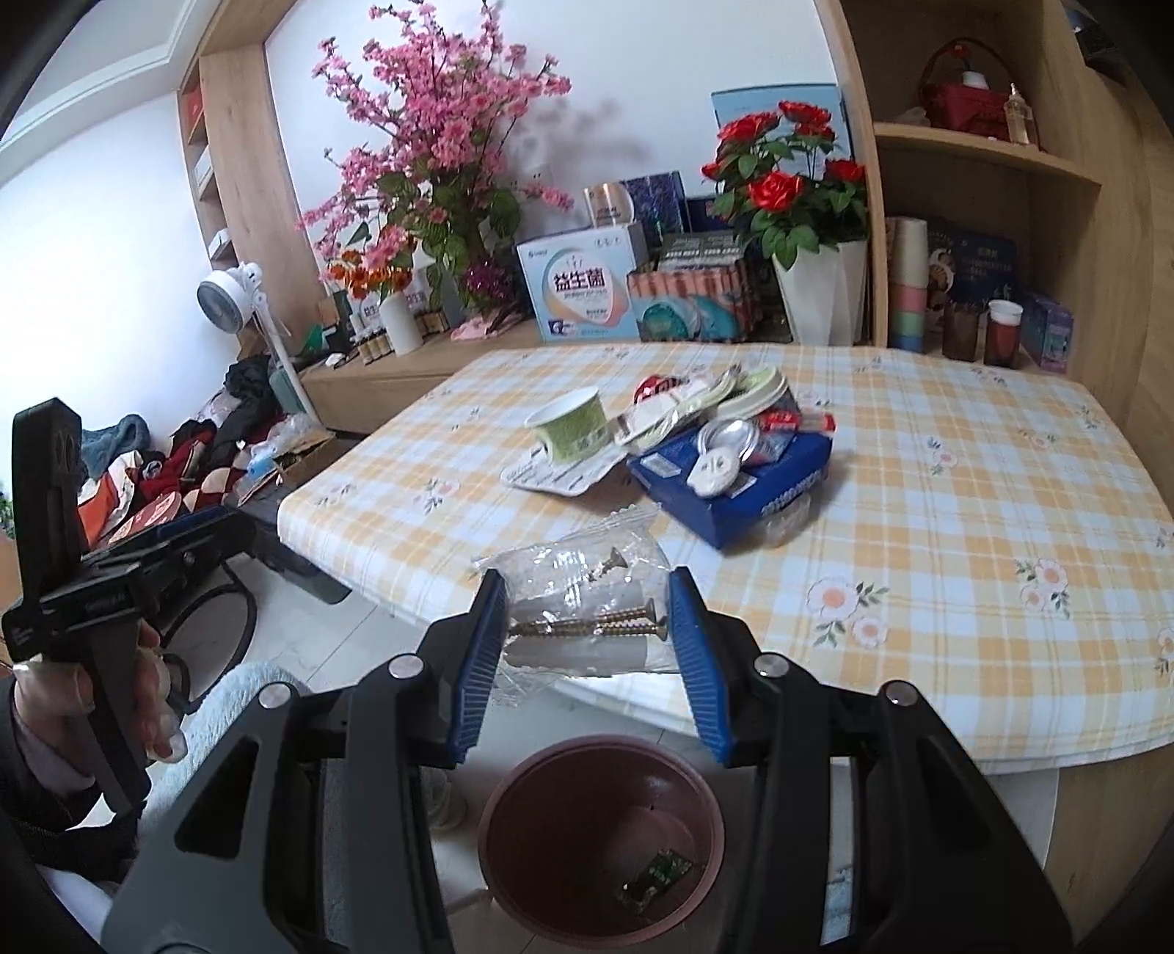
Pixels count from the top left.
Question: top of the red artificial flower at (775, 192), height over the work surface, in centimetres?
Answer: 27.1 cm.

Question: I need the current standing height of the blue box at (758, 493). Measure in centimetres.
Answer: 4.6 cm.

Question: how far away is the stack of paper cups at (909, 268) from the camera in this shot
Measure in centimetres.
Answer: 51.5 cm.

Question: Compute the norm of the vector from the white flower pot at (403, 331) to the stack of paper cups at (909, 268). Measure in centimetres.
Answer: 135.5 cm.

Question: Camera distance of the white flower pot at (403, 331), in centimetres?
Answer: 131.4 cm.

